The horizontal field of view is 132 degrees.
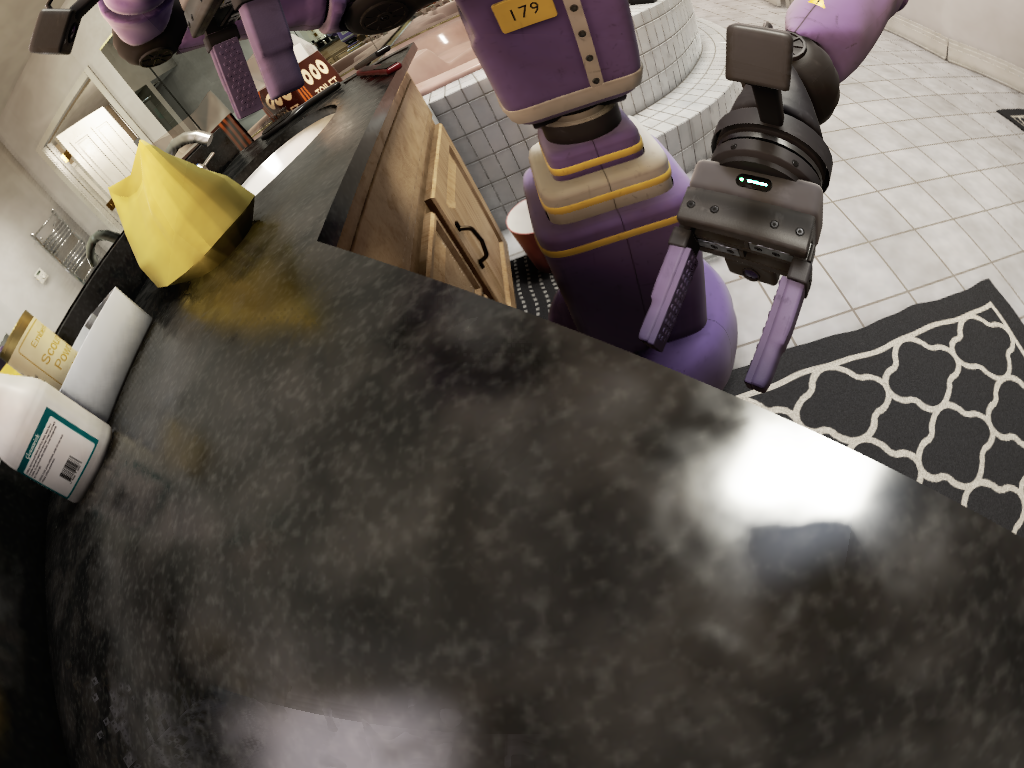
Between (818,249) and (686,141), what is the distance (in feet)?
1.90

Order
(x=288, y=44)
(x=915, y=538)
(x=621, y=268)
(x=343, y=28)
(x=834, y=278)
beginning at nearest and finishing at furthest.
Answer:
(x=915, y=538) < (x=288, y=44) < (x=343, y=28) < (x=621, y=268) < (x=834, y=278)

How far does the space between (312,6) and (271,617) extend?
1.639 ft

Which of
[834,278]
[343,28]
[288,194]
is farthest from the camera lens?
[834,278]

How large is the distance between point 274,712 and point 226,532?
3.91 inches

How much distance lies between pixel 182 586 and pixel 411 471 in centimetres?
16.8

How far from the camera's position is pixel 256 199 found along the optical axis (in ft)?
1.68

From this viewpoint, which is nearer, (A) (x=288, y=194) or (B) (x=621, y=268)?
(A) (x=288, y=194)

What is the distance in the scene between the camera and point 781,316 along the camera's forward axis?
176mm

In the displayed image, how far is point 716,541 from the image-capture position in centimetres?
11.3

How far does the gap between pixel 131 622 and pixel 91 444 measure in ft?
0.76

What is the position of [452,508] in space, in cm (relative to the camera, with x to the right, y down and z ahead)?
(-2.1, 4.4, 15.2)

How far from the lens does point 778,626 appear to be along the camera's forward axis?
0.306ft

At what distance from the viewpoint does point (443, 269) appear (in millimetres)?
705

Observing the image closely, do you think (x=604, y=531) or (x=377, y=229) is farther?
(x=377, y=229)

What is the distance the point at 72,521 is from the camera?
0.994 feet

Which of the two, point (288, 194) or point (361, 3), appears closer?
point (361, 3)

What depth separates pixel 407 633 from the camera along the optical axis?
0.433 feet

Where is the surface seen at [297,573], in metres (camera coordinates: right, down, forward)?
(-0.091, 0.080, 0.162)

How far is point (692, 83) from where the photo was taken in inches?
53.01

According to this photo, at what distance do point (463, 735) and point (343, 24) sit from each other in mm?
575

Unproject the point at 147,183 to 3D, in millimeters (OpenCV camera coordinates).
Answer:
(-394, -217, 333)

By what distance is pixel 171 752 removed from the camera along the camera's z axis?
12.8 centimetres
